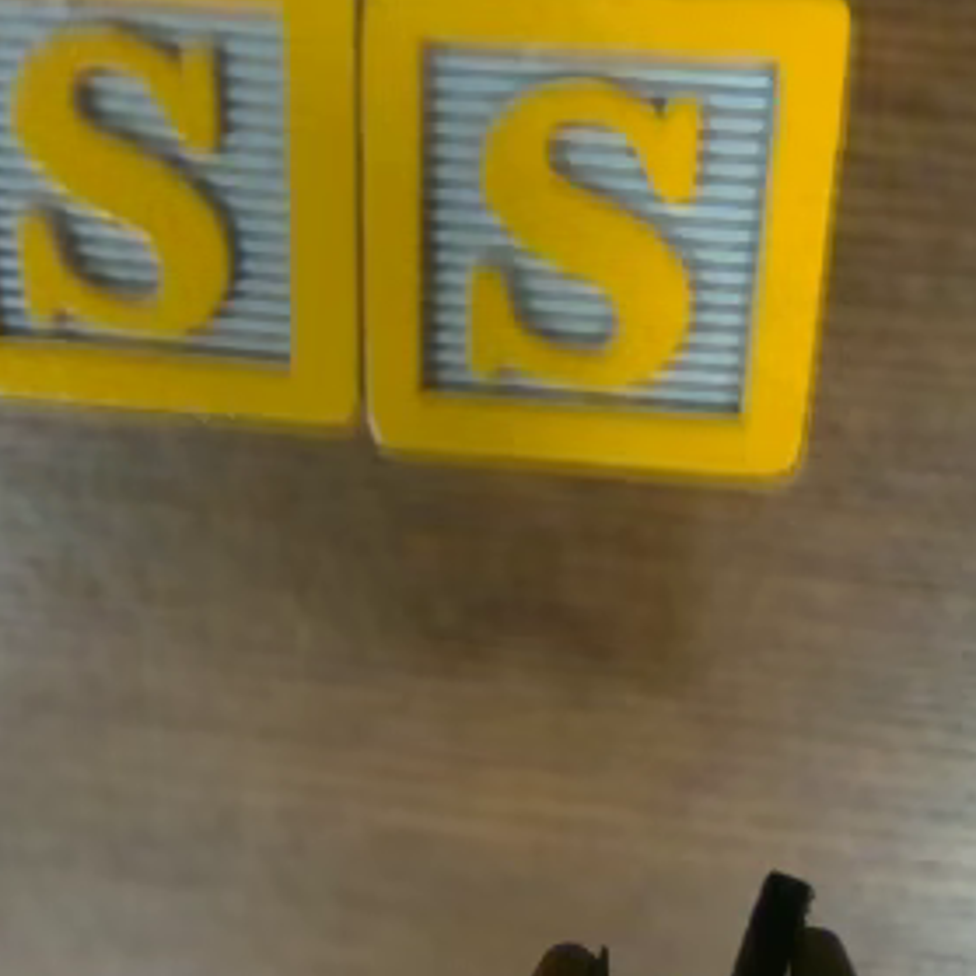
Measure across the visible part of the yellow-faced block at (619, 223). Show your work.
Actual size ≈ 3.1 cm
Opposite edges: (363, 208), (828, 237)
Apparent size = √((828 − 363)² + (237 − 208)²) = 466 px
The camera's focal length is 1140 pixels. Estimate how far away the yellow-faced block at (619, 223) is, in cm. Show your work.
Distance from the camera = focal length × actual size / apparent size = 1140 × 3.1 / 466 = 7.6 cm
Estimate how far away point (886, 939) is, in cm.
12.6
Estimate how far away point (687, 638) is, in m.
0.12
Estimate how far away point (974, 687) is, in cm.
11.5
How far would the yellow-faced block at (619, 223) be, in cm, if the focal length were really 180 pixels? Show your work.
Distance from the camera = focal length × actual size / apparent size = 180 × 3.1 / 466 = 1.2 cm
